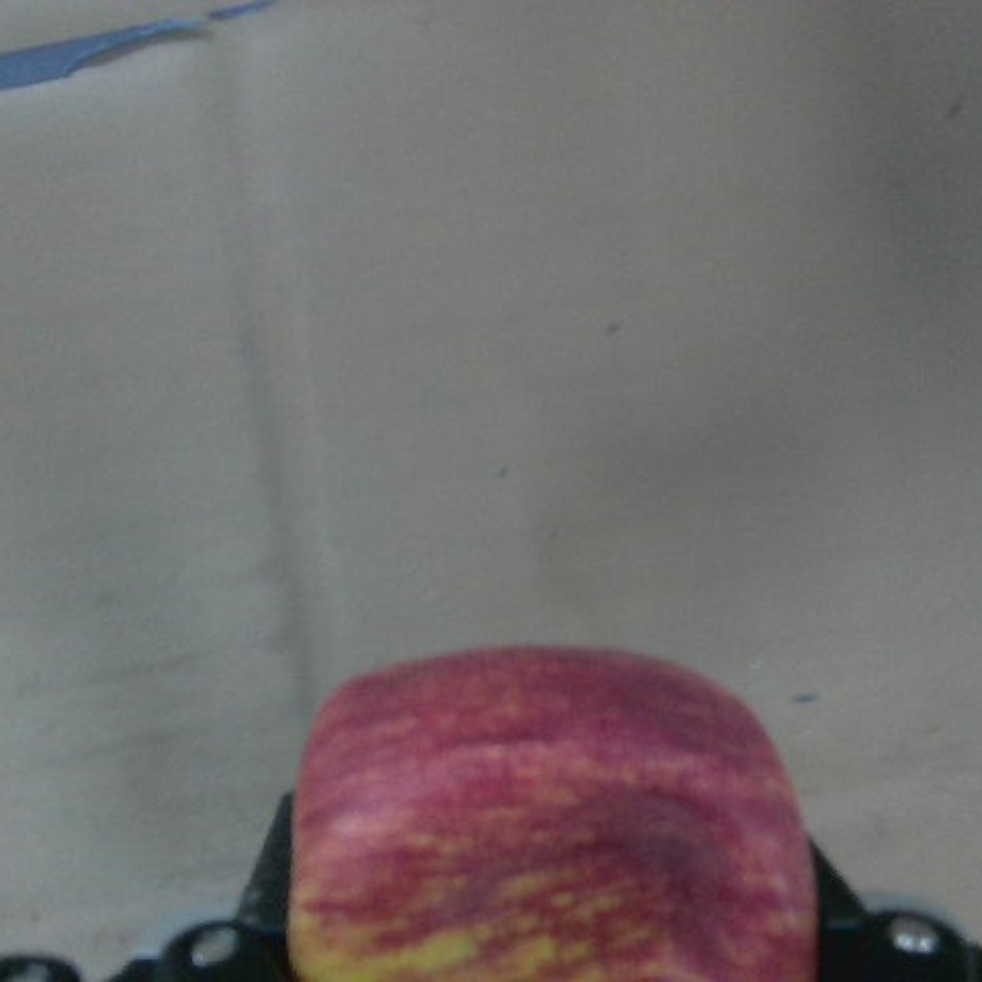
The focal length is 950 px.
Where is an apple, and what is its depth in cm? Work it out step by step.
Position in the image: (518, 813)
Edge pixels: (295, 815), (798, 815)
Size in pixels = 798 - 295 = 503 px
True size ≈ 6.3 cm
Depth = focal length × true size / size in pixels = 950 × 6.3 / 503 = 11.9 cm
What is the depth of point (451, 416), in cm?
25.6
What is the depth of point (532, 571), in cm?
25.6
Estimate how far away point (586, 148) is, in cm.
25.2
